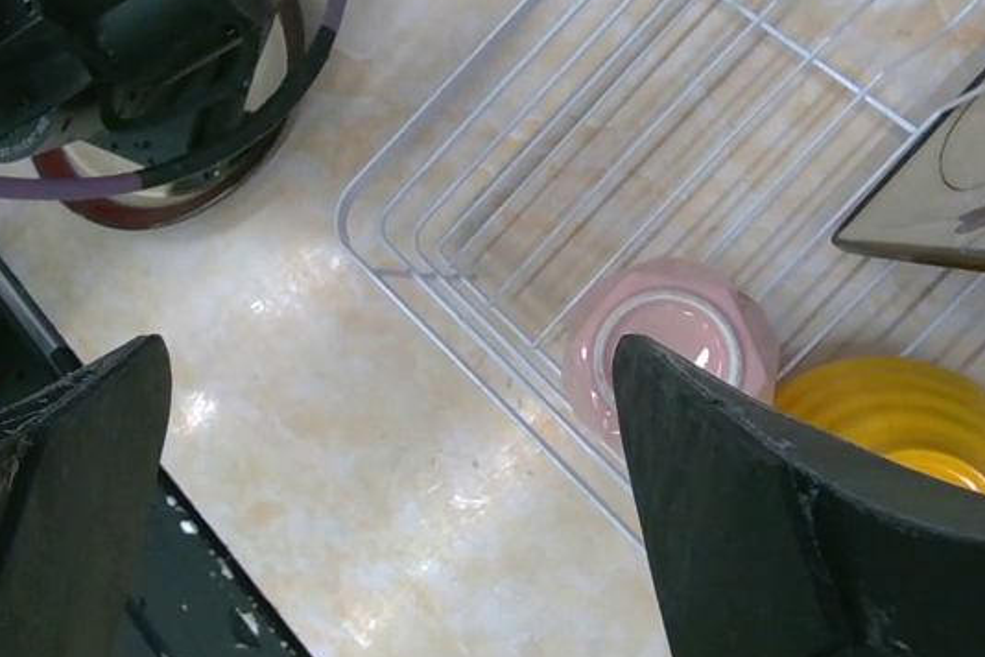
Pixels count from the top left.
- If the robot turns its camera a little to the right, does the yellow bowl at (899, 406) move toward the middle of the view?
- yes
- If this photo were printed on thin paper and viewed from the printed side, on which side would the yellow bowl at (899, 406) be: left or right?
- right
